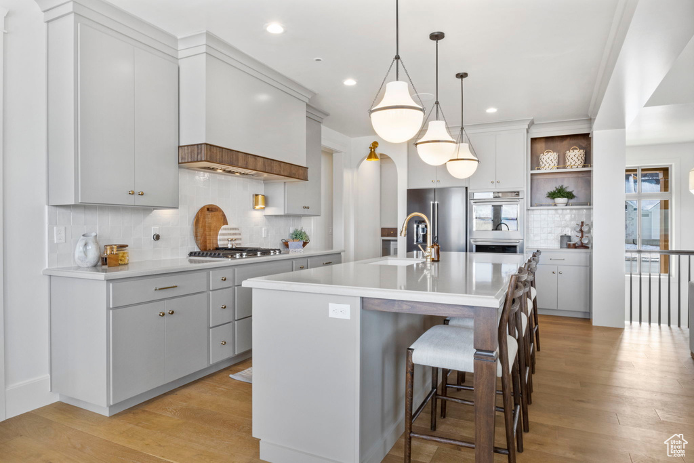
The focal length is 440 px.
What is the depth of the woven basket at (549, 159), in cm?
579.3
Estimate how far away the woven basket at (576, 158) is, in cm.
566.0
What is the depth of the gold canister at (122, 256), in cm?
310.4
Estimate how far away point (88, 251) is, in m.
2.867
